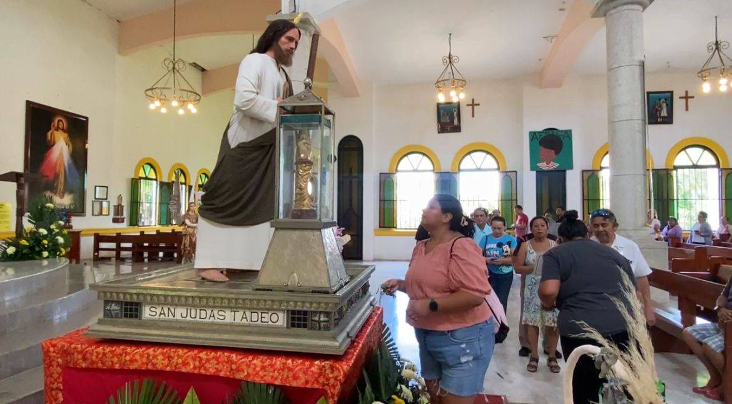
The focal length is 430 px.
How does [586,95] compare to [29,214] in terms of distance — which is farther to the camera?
[586,95]

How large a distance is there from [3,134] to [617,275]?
29.7 ft

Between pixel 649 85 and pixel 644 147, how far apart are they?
26.7ft

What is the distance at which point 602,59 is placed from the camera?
1077 centimetres

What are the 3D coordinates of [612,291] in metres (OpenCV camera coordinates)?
(1.31, 0.48, 2.31)

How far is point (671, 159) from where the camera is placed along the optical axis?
11.3 metres

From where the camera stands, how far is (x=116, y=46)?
32.1 ft

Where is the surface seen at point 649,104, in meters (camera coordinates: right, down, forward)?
(7.52, -2.58, 11.53)

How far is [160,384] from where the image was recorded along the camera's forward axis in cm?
158

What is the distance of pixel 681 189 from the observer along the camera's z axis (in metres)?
11.3

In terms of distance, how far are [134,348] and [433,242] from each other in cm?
137

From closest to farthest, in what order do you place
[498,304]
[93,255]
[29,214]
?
[498,304], [29,214], [93,255]

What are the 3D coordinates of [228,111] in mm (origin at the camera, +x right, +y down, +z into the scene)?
(-4879, -3197, 15383)

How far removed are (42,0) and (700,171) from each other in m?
15.2

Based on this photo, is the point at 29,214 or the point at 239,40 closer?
the point at 29,214

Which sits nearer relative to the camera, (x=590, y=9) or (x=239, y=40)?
(x=590, y=9)

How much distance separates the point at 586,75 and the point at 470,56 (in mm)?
3588

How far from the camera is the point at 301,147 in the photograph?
6.05ft

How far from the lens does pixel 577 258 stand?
2.39 meters

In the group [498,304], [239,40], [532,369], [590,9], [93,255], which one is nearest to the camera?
[498,304]

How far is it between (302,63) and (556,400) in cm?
522

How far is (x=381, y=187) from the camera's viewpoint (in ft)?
40.9

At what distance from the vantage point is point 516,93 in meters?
12.1
